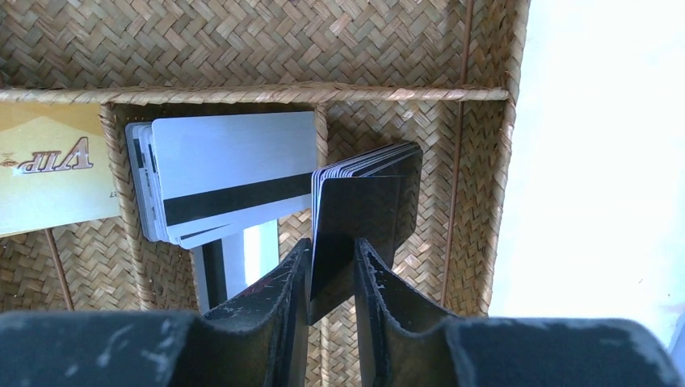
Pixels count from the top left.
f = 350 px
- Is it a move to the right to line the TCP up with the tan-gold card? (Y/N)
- N
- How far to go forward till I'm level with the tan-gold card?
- Roughly 3.7 cm ahead of the tips.
